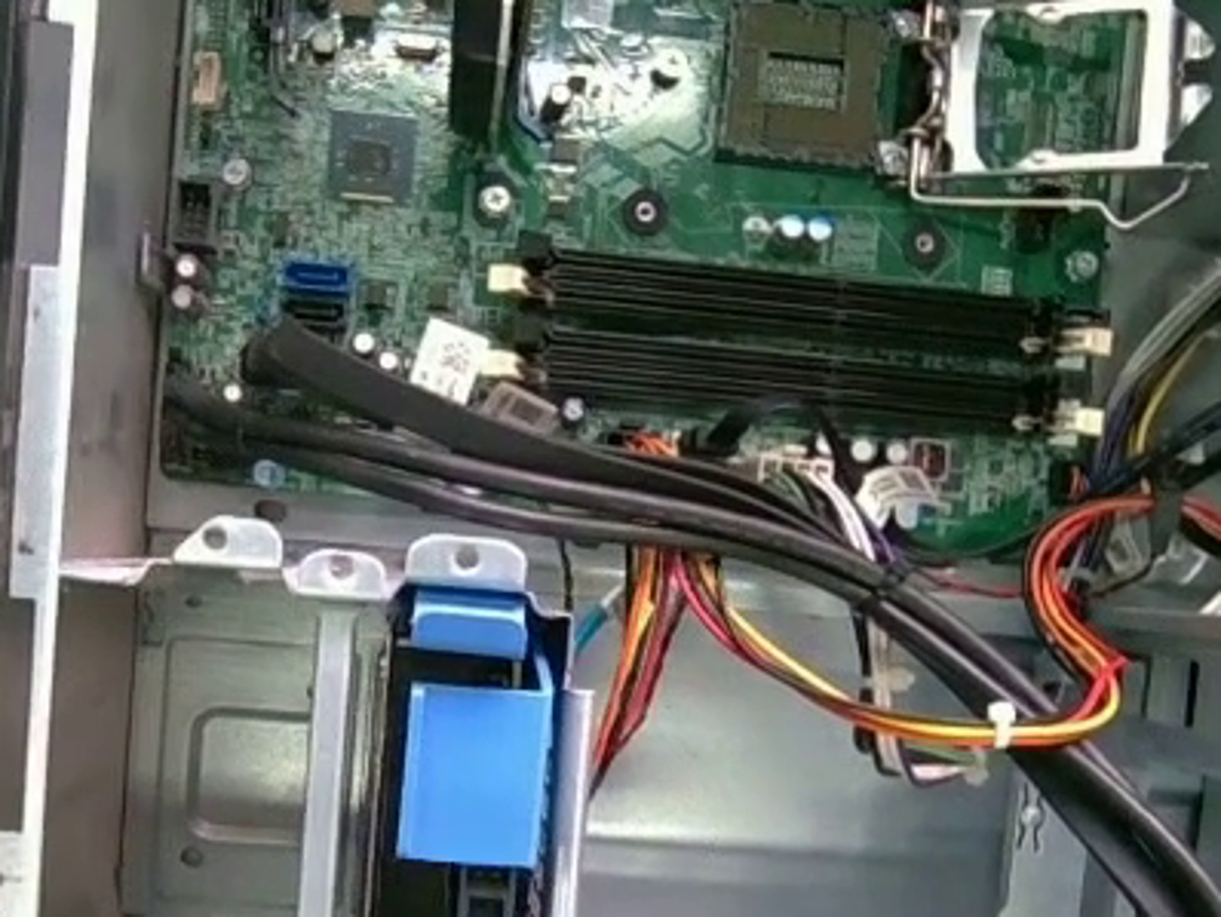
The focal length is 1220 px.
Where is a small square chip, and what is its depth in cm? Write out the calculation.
Pixel: (369, 148)
Edges: (329, 156), (415, 156)
Size in the image = 415 - 329 = 86 px
True size: about 2.2 cm
Depth = focal length * true size / size in the image = 1220 * 2.2 / 86 = 31.2 cm
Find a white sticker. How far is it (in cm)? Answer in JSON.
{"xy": [452, 354], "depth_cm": 24.6}
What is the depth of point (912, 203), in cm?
31.9
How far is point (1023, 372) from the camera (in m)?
0.321
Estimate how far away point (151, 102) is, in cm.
28.7
